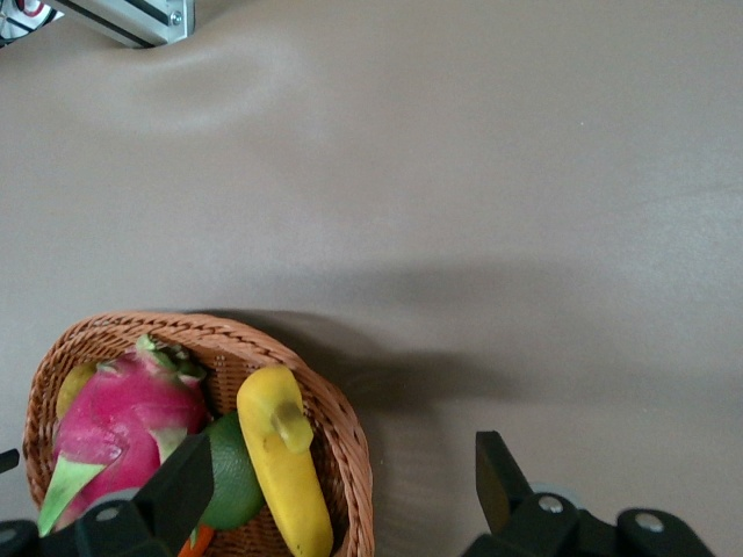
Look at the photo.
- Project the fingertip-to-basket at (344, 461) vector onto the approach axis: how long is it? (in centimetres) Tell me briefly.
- About 10.6 centimetres.
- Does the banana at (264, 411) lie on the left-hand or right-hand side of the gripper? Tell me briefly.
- The answer is left.
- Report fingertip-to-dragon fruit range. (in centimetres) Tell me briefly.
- roughly 22.1 centimetres
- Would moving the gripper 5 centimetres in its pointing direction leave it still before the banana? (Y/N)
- Y
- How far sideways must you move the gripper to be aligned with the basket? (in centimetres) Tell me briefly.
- I'd say 0.7 centimetres left.
